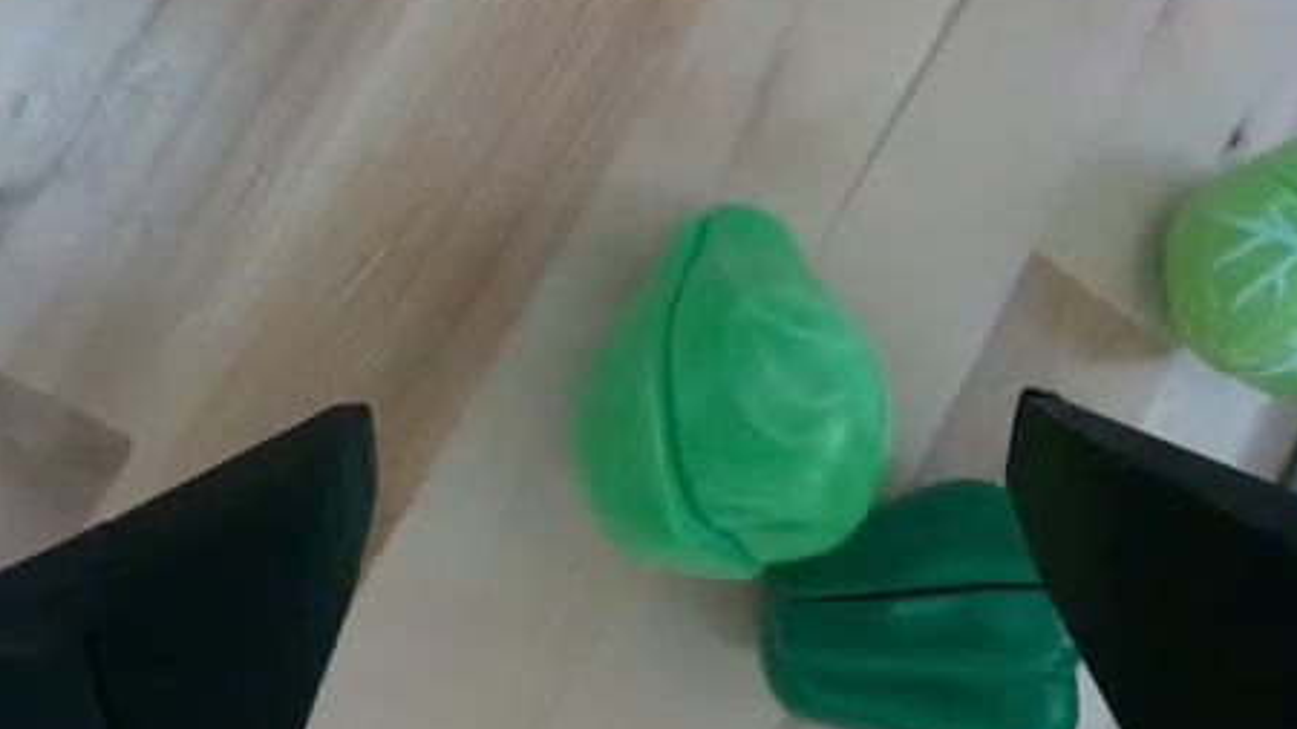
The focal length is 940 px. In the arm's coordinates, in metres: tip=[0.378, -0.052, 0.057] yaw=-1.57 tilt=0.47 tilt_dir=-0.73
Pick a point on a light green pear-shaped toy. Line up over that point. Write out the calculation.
Light green pear-shaped toy: pixel (736, 413)
Where the gripper would land: (604, 407)
Offset right in the image ~ 0.016 m
Offset up in the image ~ 0.000 m
Image right, in the arm's axes = (cos(yaw), sin(yaw)) = (cos(-1.57), sin(-1.57)) = (0.001, -1.000)
Image up, in the arm's axes = (-sin(yaw), cos(yaw)) = (1.000, 0.001)
Move = offset right * image right + offset up * image up = 0.016 * (0.001, -1.000) + 0.000 * (1.000, 0.001) = (0.000, -0.016) m
New position = tip + move = (0.378, -0.052) + (0.000, -0.016) = (0.378, -0.068) m
Distance to move = sqrt(0.000**2 + (-0.016)**2) = 0.016 m
Lined up already (within 0.02 m)? 0.016 < 0.02, so yes
